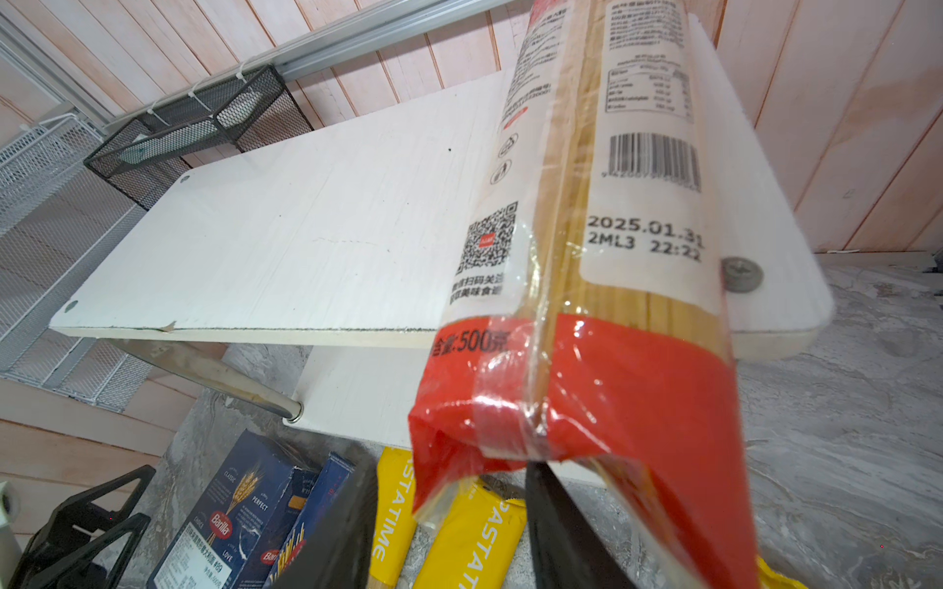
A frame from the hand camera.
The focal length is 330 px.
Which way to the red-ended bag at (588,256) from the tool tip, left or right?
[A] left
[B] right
[B]

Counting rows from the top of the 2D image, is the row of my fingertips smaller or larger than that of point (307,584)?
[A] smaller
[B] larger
[A]

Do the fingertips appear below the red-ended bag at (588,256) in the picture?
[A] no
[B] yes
[B]

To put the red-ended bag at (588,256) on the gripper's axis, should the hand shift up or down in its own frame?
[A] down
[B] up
[B]

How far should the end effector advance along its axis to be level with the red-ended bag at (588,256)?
1.8 cm

